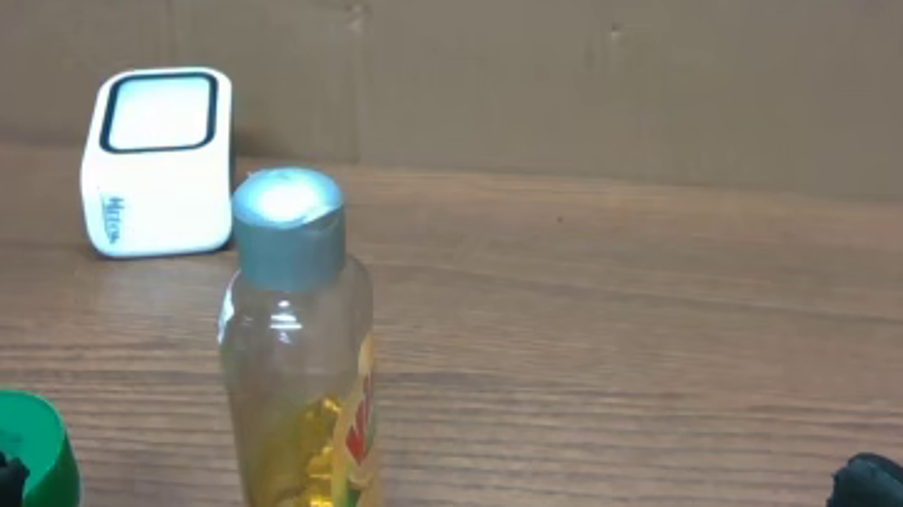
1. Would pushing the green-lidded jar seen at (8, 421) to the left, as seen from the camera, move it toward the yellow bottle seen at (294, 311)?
No.
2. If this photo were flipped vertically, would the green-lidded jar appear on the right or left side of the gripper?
Left.
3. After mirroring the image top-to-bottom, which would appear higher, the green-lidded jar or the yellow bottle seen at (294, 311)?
The green-lidded jar.
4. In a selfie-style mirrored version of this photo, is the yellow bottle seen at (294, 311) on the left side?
No.
